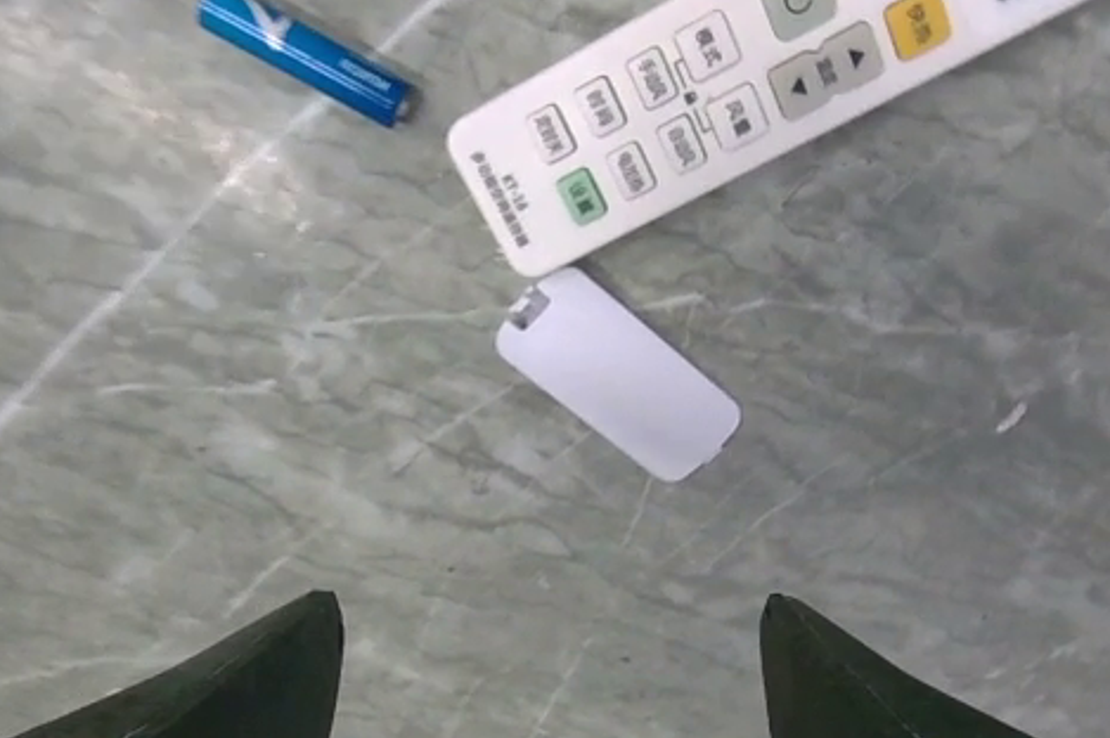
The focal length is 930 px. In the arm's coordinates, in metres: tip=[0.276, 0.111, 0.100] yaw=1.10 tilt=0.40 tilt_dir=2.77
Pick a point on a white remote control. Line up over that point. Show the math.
White remote control: at (815, 29)
Spot straight below the gripper: (575, 412)
Offset right in the picture ≈ 0.046 m
Offset up in the picture ≈ 0.083 m
Picture right, in the arm's axes = (cos(yaw), sin(yaw)) = (cos(1.10), sin(1.10)) = (0.454, 0.891)
Picture up, in the arm's axes = (-sin(yaw), cos(yaw)) = (-0.891, 0.454)
Move = offset right · picture right + offset up · picture up = 0.046 · (0.454, 0.891) + 0.083 · (-0.891, 0.454) = (-0.053, 0.079) m
Goal = tip + move = (0.276, 0.111) + (-0.053, 0.079) = (0.223, 0.190) m
Length of the move = √((-0.053)² + 0.079²) = 0.095 m
Lined up before moving (within 0.02 m)? 0.095 ≥ 0.02, so no
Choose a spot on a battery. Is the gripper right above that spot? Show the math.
Battery: at (233, 13)
Spot straight below the gripper: (575, 412)
Offset right in the picture ≈ -0.068 m
Offset up in the picture ≈ 0.087 m
Picture right, in the arm's axes = (cos(yaw), sin(yaw)) = (cos(1.10), sin(1.10)) = (0.454, 0.891)
Picture up, in the arm's axes = (-sin(yaw), cos(yaw)) = (-0.891, 0.454)
Move = offset right · picture right + offset up · picture up = -0.068 · (0.454, 0.891) + 0.087 · (-0.891, 0.454) = (-0.108, -0.021) m
Goal = tip + move = (0.276, 0.111) + (-0.108, -0.021) = (0.168, 0.090) m
Length of the move = √((-0.108)² + (-0.021)²) = 0.110 m
Lined up (within 0.02 m)? 0.110 ≥ 0.02, so no
